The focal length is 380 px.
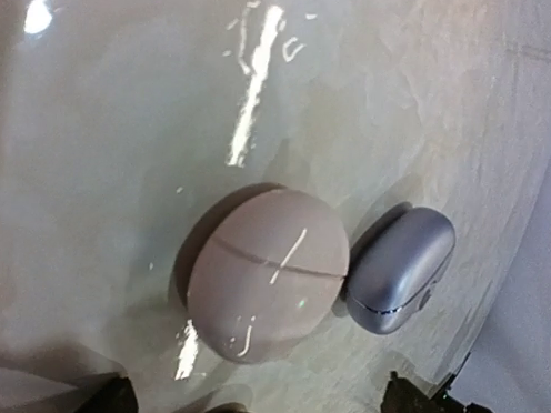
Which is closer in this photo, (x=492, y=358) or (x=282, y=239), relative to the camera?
(x=282, y=239)

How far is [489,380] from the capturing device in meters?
0.77

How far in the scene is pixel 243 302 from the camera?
85 mm

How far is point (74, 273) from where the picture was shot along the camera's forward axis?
72 mm

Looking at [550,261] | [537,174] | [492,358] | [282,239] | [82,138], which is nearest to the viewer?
[82,138]

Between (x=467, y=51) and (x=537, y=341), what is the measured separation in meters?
0.83

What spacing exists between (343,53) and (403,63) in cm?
3.7

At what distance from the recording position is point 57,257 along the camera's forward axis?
0.07 meters

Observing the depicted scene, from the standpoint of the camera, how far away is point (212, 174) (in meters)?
0.09

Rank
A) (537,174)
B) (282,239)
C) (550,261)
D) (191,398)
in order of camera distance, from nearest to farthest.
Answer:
(282,239) → (191,398) → (537,174) → (550,261)

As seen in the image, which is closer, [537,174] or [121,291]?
[121,291]

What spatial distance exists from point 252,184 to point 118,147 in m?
0.04

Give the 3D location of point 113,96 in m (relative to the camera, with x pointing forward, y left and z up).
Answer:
(0.065, 0.030, 0.021)

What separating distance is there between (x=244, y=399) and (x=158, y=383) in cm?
5.0

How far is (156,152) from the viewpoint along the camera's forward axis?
7.6cm

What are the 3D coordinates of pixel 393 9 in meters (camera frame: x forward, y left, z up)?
(0.113, -0.041, 0.067)

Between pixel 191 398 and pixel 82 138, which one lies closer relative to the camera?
pixel 82 138

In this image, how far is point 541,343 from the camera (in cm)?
68.5

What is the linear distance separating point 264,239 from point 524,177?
487mm

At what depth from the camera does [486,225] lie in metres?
0.33

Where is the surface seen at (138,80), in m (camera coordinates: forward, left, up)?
(0.067, 0.026, 0.024)

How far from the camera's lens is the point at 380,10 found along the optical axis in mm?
108
